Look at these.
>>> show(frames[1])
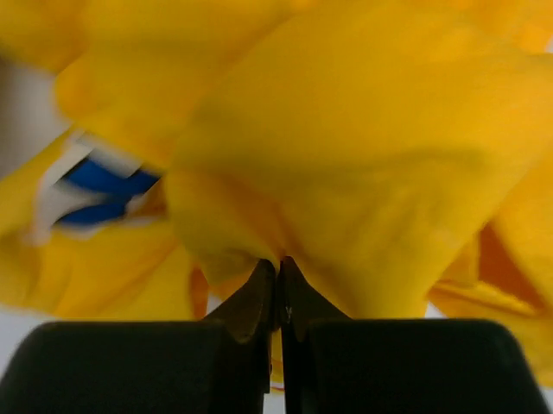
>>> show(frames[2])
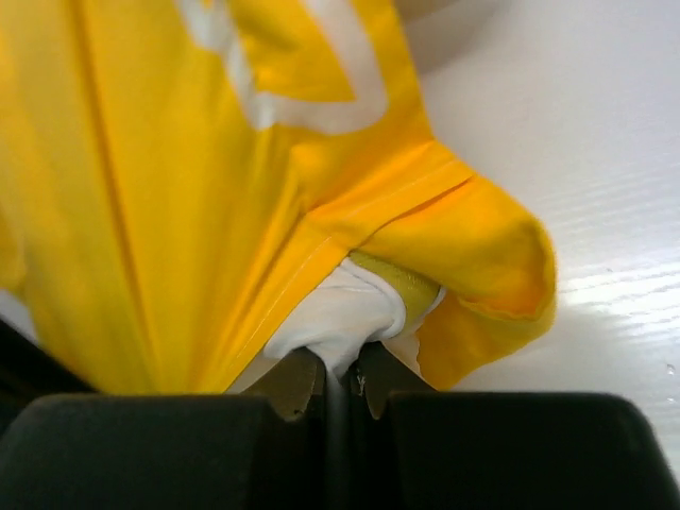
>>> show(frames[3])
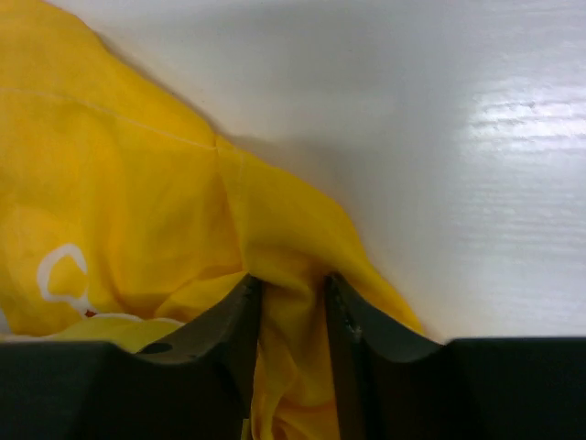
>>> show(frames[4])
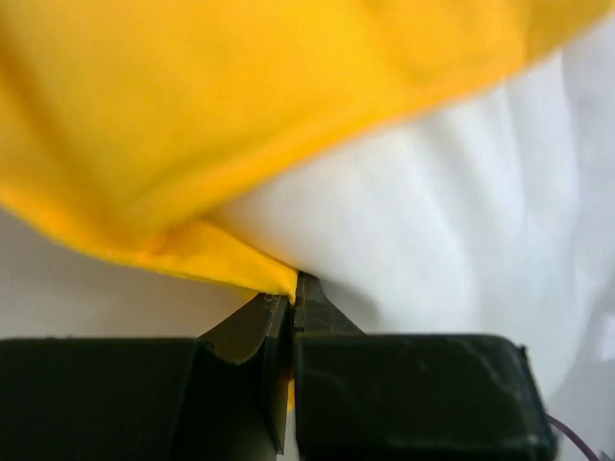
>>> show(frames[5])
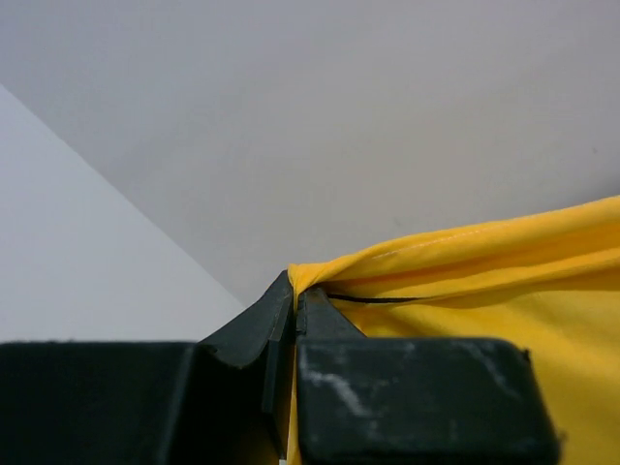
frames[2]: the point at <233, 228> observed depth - 13.8 cm
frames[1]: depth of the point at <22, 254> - 17.8 cm
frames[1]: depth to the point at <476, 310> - 19.3 cm
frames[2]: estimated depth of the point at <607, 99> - 19.4 cm
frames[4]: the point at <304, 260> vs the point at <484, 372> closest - The point at <484, 372>
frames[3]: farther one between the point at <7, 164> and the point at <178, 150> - The point at <7, 164>
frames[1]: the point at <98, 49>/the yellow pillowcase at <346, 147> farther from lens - The point at <98, 49>
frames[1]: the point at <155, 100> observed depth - 15.4 cm
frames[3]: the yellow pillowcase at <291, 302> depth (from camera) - 13.8 cm
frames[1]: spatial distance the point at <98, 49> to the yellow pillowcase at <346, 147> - 11.9 cm
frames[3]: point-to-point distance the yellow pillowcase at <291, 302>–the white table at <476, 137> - 9.0 cm
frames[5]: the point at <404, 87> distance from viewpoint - 59.8 cm
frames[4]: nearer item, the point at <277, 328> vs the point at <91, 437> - The point at <91, 437>
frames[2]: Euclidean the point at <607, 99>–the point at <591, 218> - 5.8 cm
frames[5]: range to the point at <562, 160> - 71.5 cm
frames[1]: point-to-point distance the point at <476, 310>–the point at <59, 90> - 24.8 cm
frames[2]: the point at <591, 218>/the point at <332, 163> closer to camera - The point at <332, 163>
